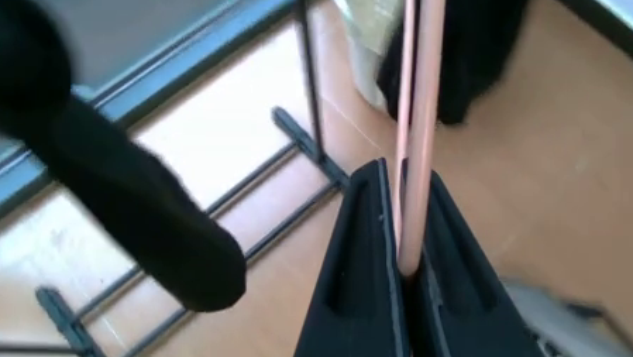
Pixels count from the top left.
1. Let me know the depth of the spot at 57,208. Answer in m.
1.158 m or so.
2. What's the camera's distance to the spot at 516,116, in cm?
Its depth is about 119.0 cm.
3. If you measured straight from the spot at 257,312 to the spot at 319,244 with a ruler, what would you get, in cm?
Estimated: 21.4 cm.
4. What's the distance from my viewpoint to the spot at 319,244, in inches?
About 43.7 in from the camera.
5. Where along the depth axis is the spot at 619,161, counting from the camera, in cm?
The spot at 619,161 sits about 116.5 cm away.
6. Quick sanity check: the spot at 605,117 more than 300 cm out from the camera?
nope
